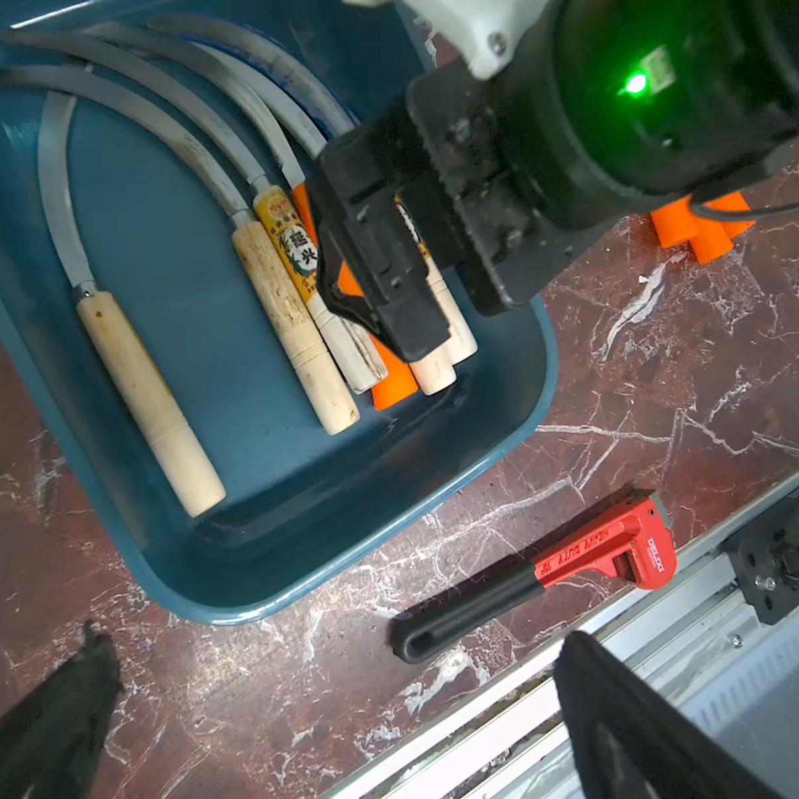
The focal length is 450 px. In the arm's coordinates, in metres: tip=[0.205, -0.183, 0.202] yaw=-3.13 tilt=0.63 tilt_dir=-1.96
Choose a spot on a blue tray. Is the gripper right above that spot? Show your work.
Blue tray: pixel (254, 602)
Going straight down, the gripper lands at: (255, 522)
Offset right in the picture ≈ -0.006 m
Offset up in the picture ≈ -0.025 m
Picture right, in the arm's axes = (cos(yaw), sin(yaw)) = (cos(-3.13), sin(-3.13)) = (-1.000, -0.012)
Picture up, in the arm's axes = (-sin(yaw), cos(yaw)) = (0.012, -1.000)
Move = offset right × picture right + offset up × picture up = -0.006 × (-1.000, -0.012) + (-0.025) × (0.012, -1.000) = (0.006, 0.025) m
Goal = tip + move = (0.205, -0.183) + (0.006, 0.025) = (0.211, -0.158) m
Length of the move = √(0.006² + 0.025²) = 0.026 m
Lined up (within 0.02 m)? 0.026 ≥ 0.02, so no
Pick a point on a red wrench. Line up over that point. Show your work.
Red wrench: pixel (600, 552)
Going straight down, the gripper lands at: (255, 522)
Offset right in the picture ≈ 0.240 m
Offset up in the picture ≈ -0.029 m
Picture right, in the arm's axes = (cos(yaw), sin(yaw)) = (cos(-3.13), sin(-3.13)) = (-1.000, -0.012)
Picture up, in the arm's axes = (-sin(yaw), cos(yaw)) = (0.012, -1.000)
Move = offset right × picture right + offset up × picture up = 0.240 × (-1.000, -0.012) + (-0.029) × (0.012, -1.000) = (-0.240, 0.026) m
Goal = tip + move = (0.205, -0.183) + (-0.240, 0.026) = (-0.035, -0.157) m
Length of the move = √((-0.240)² + 0.026²) = 0.241 m
Already lined up (within 0.02 m)? 0.241 ≥ 0.02, so no
